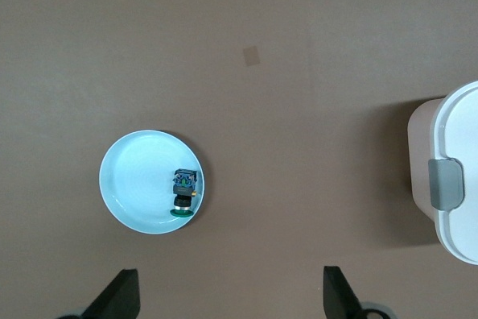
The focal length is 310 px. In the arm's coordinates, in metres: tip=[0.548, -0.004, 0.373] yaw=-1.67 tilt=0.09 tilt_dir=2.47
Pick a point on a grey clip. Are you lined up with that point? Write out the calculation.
Grey clip: at (446, 184)
Where the gripper would land: (258, 154)
Gap right in the picture ≈ 0.236 m
Gap up in the picture ≈ -0.016 m
Picture right, in the arm's axes = (cos(yaw), sin(yaw)) = (cos(-1.67), sin(-1.67)) = (-0.099, -0.995)
Picture up, in the arm's axes = (-sin(yaw), cos(yaw)) = (0.995, -0.099)
Move = gap right × picture right + gap up × picture up = 0.236 × (-0.099, -0.995) + (-0.016) × (0.995, -0.099) = (-0.039, -0.233) m
New position = tip + move = (0.548, -0.004) + (-0.039, -0.233) = (0.509, -0.237) m
Length of the move = √((-0.039)² + (-0.233)²) = 0.236 m
Lined up (within 0.02 m)? 0.236 ≥ 0.02, so no
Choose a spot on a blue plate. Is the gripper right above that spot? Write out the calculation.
Blue plate: at (134, 180)
Where the gripper would land: (258, 154)
Gap right in the picture ≈ -0.220 m
Gap up in the picture ≈ -0.043 m
Picture right, in the arm's axes = (cos(yaw), sin(yaw)) = (cos(-1.67), sin(-1.67)) = (-0.099, -0.995)
Picture up, in the arm's axes = (-sin(yaw), cos(yaw)) = (0.995, -0.099)
Move = gap right × picture right + gap up × picture up = -0.220 × (-0.099, -0.995) + (-0.043) × (0.995, -0.099) = (-0.021, 0.223) m
New position = tip + move = (0.548, -0.004) + (-0.021, 0.223) = (0.527, 0.219) m
Length of the move = √((-0.021)² + 0.223²) = 0.224 m
Lined up (within 0.02 m)? 0.224 ≥ 0.02, so no
